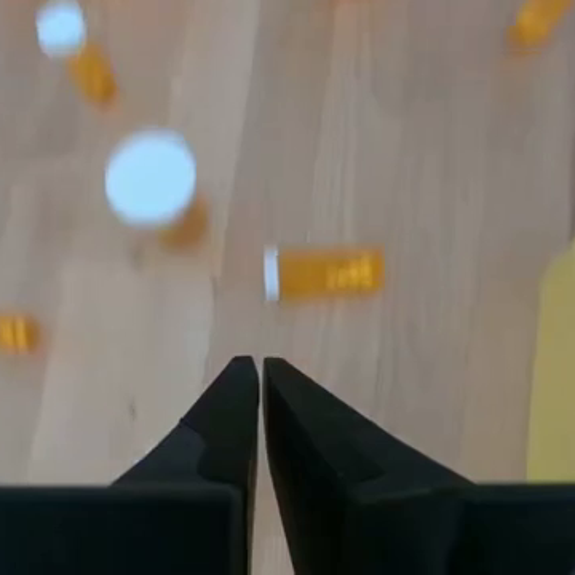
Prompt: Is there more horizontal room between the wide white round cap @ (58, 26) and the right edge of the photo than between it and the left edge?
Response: Yes.

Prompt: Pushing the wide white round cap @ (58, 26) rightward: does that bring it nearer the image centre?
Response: Yes.

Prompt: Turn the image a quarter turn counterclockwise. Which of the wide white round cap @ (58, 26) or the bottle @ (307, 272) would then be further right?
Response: The bottle.

